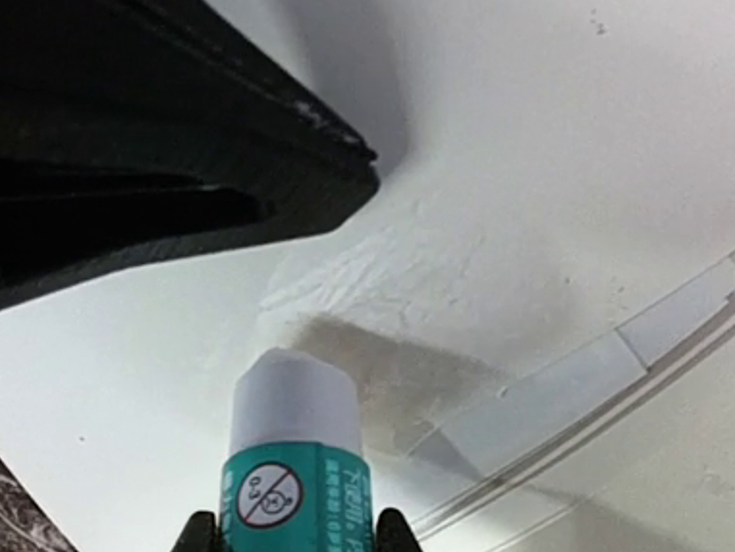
- which farther the spot at (x=166, y=458) or the spot at (x=190, y=242): the spot at (x=166, y=458)
- distance camera to the spot at (x=585, y=147): 9.1 cm
- the spot at (x=379, y=78) camera depth: 9.7 cm
